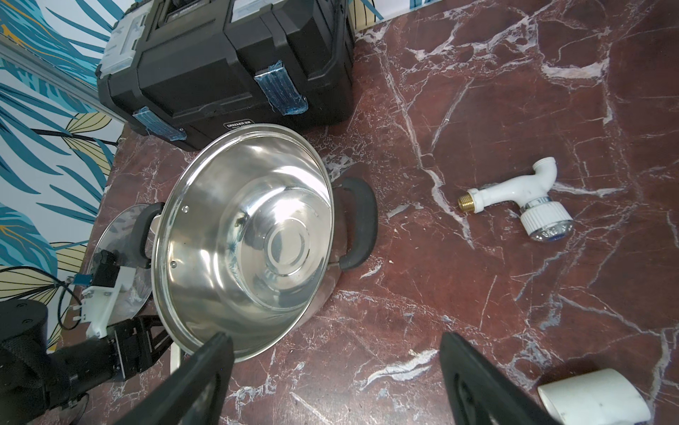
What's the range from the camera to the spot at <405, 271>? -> It's roughly 31.0 cm from the lens.
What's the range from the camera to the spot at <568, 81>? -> It's roughly 30.1 cm from the lens.
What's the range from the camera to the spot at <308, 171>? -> It's roughly 32.1 cm from the lens.
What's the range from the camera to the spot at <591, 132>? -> It's roughly 27.8 cm from the lens.
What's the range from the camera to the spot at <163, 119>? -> It's roughly 40.6 cm from the lens.
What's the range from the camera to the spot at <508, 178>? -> It's roughly 29.6 cm from the lens.
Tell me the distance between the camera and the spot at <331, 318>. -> That's 32.7 cm.
